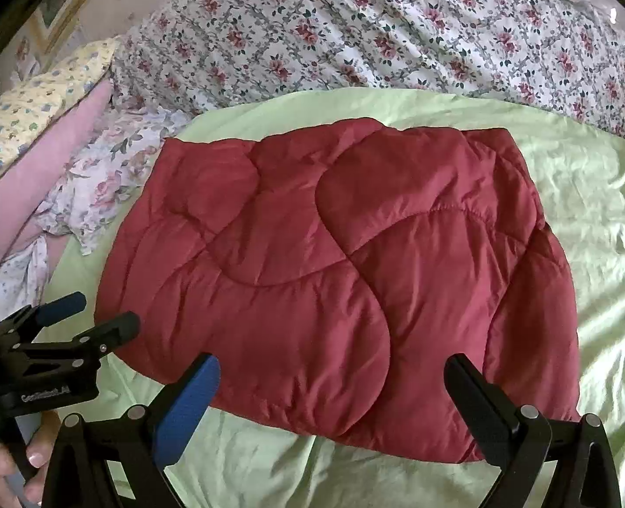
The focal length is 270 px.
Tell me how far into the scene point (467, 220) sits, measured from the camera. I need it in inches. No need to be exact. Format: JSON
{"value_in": 7}
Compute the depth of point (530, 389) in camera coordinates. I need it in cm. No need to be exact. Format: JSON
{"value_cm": 11}
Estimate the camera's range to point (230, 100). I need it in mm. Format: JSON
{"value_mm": 546}
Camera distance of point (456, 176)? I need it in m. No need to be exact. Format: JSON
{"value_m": 0.19}
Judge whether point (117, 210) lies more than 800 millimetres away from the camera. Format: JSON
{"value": false}
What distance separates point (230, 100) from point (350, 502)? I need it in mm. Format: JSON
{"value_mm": 728}
